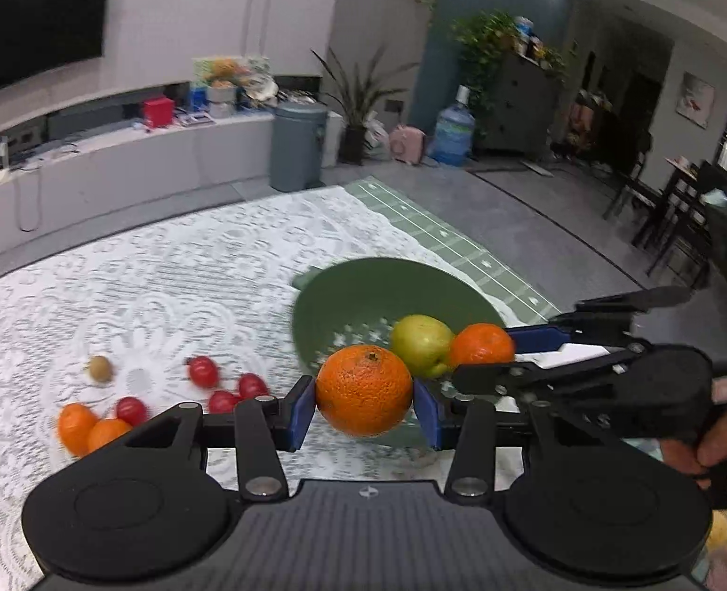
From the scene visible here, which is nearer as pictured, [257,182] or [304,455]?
[304,455]

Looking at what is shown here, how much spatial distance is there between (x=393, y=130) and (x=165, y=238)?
2.153m

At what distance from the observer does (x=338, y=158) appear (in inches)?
76.13

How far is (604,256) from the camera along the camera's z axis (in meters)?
1.754

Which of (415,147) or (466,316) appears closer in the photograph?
(466,316)

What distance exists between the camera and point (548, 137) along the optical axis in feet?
10.445

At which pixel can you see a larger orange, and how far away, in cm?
[365, 390], 13.3 cm

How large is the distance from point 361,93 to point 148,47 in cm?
117.5

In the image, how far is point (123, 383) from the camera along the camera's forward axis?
0.903 ft

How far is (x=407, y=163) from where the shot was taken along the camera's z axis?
214.7 cm

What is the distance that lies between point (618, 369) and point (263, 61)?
1.907 m

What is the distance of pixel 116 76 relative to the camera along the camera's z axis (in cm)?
105.0

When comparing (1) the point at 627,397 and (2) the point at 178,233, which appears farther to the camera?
(2) the point at 178,233

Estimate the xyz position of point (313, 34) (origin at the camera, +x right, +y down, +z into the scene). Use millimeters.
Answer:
(-276, -1422, 1515)

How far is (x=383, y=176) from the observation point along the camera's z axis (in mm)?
1910

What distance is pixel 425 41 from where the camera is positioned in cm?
191.0

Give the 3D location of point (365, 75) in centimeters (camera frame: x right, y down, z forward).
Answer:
(0.7, -128.8, 177.1)

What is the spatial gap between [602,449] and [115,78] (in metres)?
1.844
